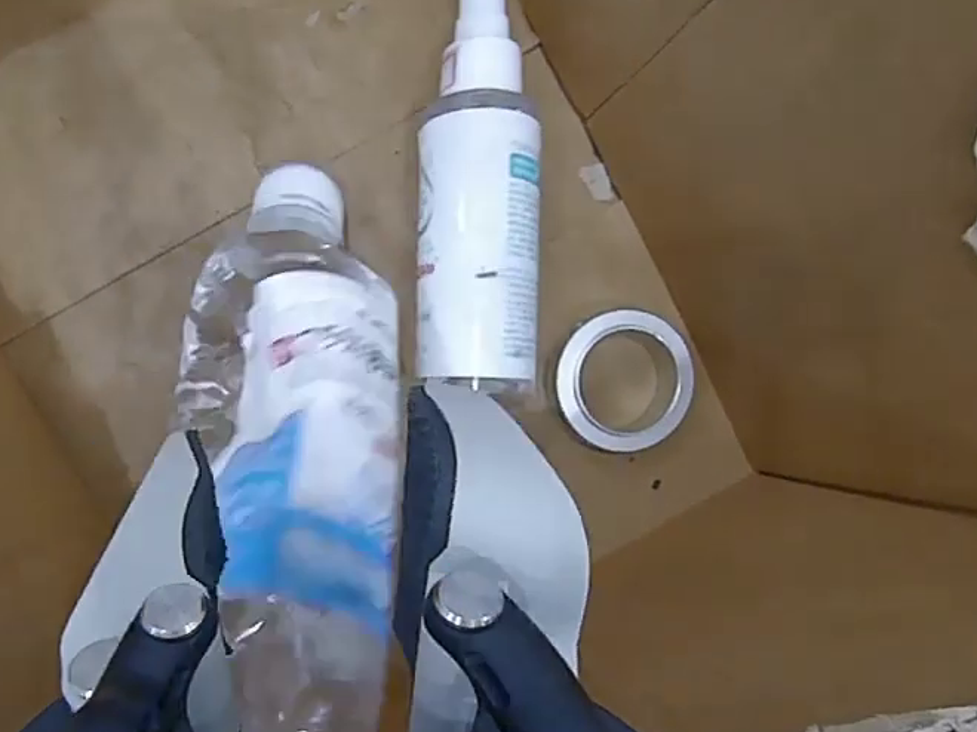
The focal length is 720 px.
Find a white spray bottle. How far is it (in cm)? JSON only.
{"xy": [478, 254], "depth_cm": 22.0}
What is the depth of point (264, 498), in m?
0.156
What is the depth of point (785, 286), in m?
0.198
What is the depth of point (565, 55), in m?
0.242
